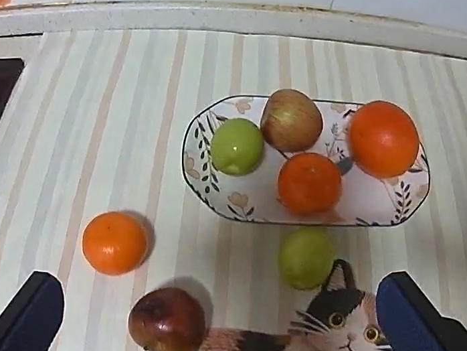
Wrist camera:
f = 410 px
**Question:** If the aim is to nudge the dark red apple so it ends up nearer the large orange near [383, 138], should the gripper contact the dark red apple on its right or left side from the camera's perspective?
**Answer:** Left

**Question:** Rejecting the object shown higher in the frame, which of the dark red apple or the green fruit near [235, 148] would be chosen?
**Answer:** The dark red apple

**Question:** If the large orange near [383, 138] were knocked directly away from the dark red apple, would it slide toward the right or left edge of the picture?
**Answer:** Right

